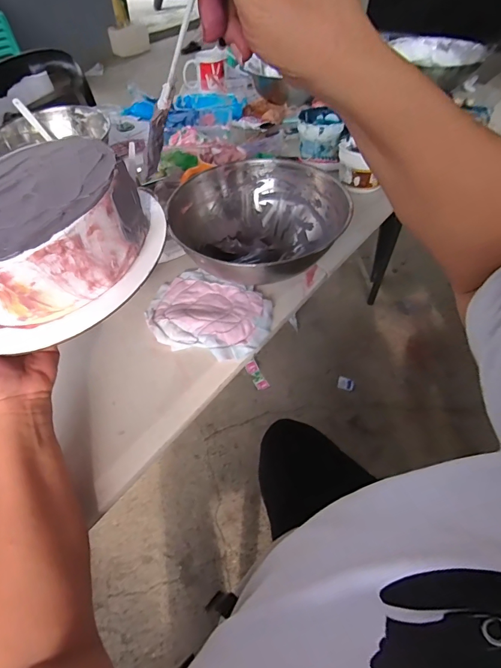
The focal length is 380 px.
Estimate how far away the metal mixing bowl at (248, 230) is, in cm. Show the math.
Edges: (165, 216), (351, 216)
True size ≈ 27.4 cm
Apparent size = 351 − 165 = 186 px
Depth = focal length × true size ÷ apparent size = 380 × 27.4 ÷ 186 = 56.0 cm
